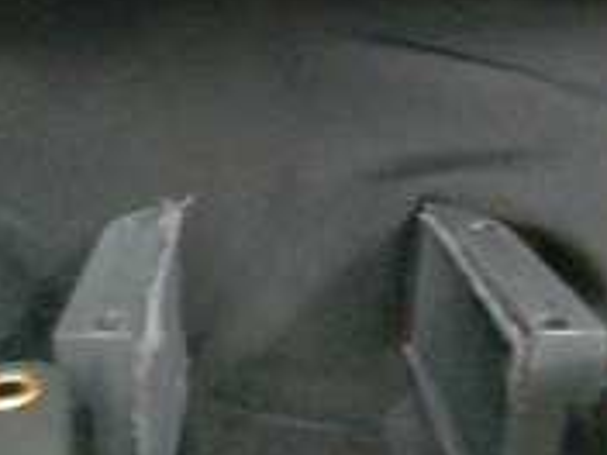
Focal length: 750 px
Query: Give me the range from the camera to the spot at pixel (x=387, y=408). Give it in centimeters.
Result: Around 12.5 centimeters.
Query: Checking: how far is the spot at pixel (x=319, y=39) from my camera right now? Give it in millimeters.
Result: Around 150 millimeters.
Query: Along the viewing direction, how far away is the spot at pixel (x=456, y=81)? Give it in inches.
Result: Around 5.8 inches.
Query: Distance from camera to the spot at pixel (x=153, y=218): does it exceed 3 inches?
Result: Yes.
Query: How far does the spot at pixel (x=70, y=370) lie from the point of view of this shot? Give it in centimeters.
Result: Around 7.2 centimeters.
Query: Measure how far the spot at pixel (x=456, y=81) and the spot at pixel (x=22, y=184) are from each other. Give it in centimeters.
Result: Around 8.5 centimeters.
